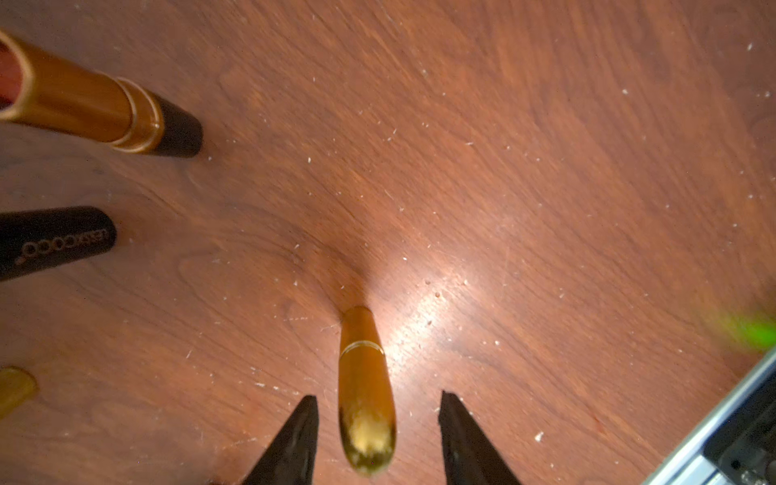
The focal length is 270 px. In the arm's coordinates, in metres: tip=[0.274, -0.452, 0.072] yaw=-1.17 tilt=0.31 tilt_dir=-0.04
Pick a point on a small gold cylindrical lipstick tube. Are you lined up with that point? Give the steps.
Small gold cylindrical lipstick tube: at (367, 411)
Where the gripper would land: (382, 403)
Offset right in the image ≈ -0.006 m
Offset up in the image ≈ 0.008 m (measured parallel to the ground, though from here the point appears below the landing spot)
Image right, in the arm's axes = (cos(yaw), sin(yaw)) = (cos(-1.17), sin(-1.17)) = (0.390, -0.921)
Image up, in the arm's axes = (-sin(yaw), cos(yaw)) = (0.921, 0.390)
Move = offset right * image right + offset up * image up = -0.006 * (0.390, -0.921) + 0.008 * (0.921, 0.390) = (0.005, 0.009) m
New position = tip + move = (0.274, -0.452) + (0.005, 0.009) = (0.279, -0.443) m
Distance to move = sqrt(0.005^2 + 0.009^2) = 0.010 m
Lined up (within 0.02 m)? 0.010 < 0.02, so yes
